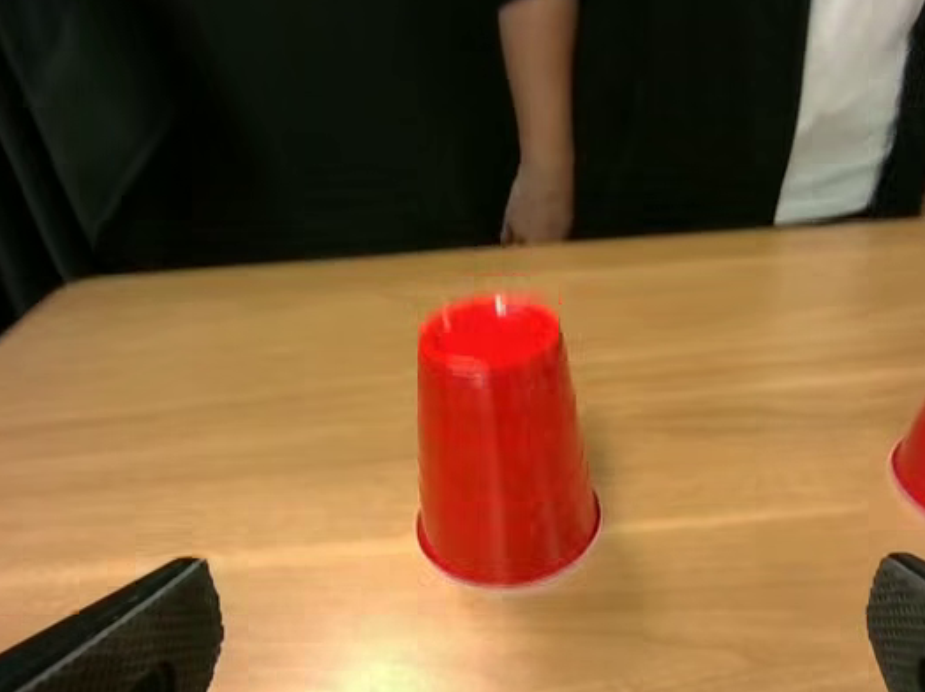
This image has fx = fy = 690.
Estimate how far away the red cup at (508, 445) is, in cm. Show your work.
True size ≈ 13.4 cm
Edge pixels: (508, 298), (508, 585)
Apparent size = 585 - 298 = 287 px
Distance = focal length × true size / apparent size = 690 × 13.4 / 287 = 32.2 cm
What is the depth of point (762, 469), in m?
0.38
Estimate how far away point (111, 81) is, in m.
0.61
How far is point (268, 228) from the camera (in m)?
0.69
